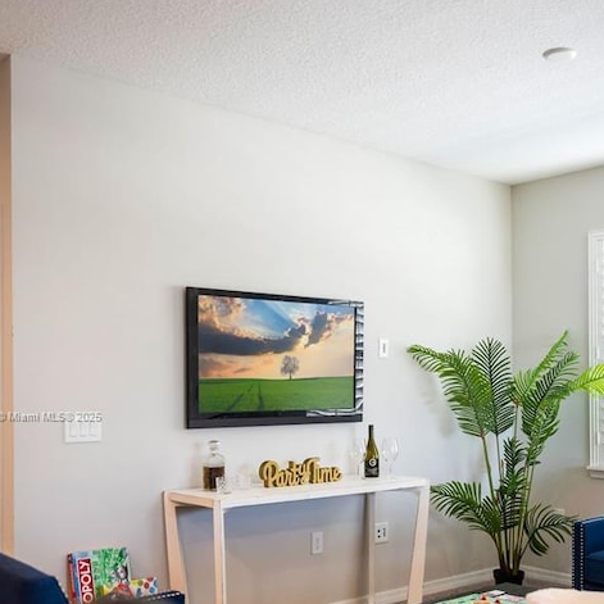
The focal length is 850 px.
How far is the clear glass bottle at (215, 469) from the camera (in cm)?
428.9
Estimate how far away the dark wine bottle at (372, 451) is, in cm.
500.0
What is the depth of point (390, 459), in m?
5.133
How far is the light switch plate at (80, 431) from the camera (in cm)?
393.6
